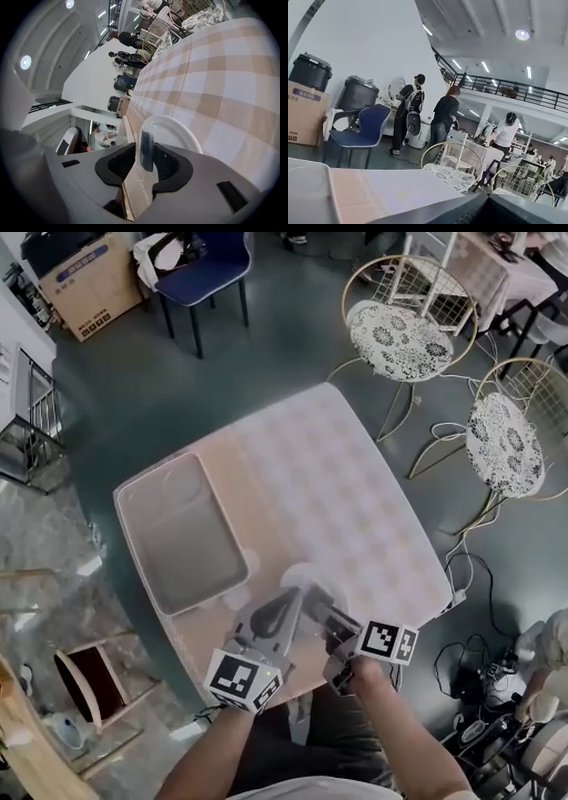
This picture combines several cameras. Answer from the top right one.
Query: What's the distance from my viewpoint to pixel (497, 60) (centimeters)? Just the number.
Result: 504
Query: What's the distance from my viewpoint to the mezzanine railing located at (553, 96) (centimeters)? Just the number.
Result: 321
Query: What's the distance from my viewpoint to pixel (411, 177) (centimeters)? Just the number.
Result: 42
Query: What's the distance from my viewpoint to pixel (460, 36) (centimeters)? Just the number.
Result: 652
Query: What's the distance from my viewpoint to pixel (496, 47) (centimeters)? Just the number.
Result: 517
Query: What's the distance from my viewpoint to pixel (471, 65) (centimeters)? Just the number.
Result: 711
